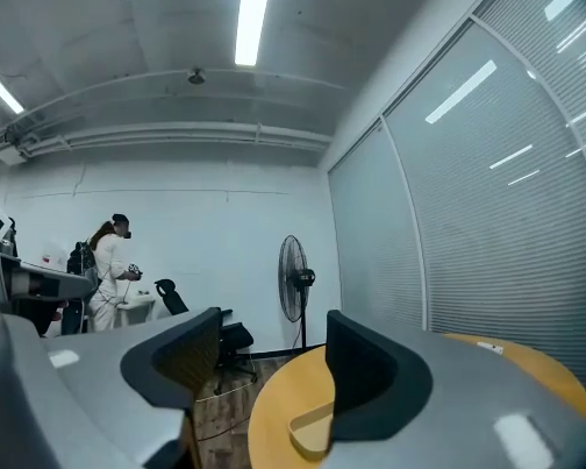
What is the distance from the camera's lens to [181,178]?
1.904 meters

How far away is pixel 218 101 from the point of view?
194.4cm

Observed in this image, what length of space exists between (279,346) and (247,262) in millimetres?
1052

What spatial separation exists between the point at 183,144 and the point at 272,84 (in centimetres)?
145.4

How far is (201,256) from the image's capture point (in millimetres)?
1814

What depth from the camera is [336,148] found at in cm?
194.3

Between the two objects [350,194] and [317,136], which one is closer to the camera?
[350,194]

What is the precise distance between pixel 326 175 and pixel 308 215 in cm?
57.9

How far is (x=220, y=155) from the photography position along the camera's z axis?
83.00 inches

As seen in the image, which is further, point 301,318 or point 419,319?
point 301,318

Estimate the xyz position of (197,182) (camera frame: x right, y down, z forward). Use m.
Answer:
(-1.190, -0.654, 1.953)

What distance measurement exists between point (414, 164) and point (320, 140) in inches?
49.87

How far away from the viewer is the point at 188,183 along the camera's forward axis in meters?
1.919

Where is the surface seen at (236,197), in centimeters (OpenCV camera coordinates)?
(-68.8, -45.7, 205.9)

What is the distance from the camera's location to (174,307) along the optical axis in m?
1.204

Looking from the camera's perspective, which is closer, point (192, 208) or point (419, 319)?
point (419, 319)

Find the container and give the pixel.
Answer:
[311,432]

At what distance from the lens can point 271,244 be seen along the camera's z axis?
205.8 cm
